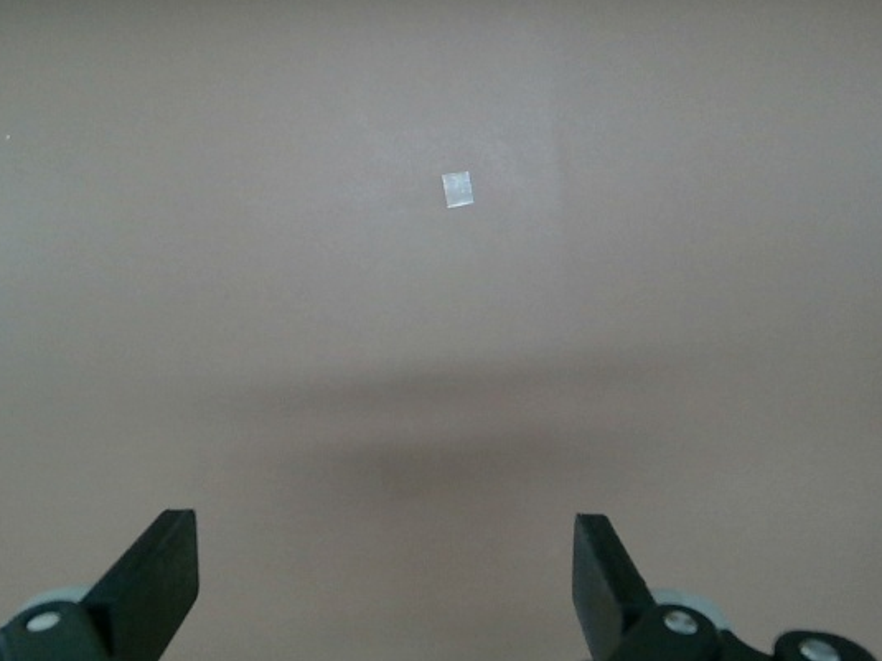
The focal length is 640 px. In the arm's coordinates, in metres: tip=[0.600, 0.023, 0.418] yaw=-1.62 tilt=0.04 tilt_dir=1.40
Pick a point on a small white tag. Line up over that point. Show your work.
Small white tag: pixel (457, 183)
Where the gripper would land: (436, 315)
Offset right in the image ≈ 0.021 m
Offset up in the image ≈ 0.118 m
Image right, in the arm's axes = (cos(yaw), sin(yaw)) = (cos(-1.62), sin(-1.62)) = (-0.049, -0.999)
Image up, in the arm's axes = (-sin(yaw), cos(yaw)) = (0.999, -0.049)
Move = offset right × image right + offset up × image up = 0.021 × (-0.049, -0.999) + 0.118 × (0.999, -0.049) = (0.117, -0.027) m
Target = tip + move = (0.600, 0.023) + (0.117, -0.027) = (0.717, -0.004) m
Distance to move = √(0.117² + (-0.027)²) = 0.120 m
Lined up before moving (within 0.02 m)? 0.120 ≥ 0.02, so no
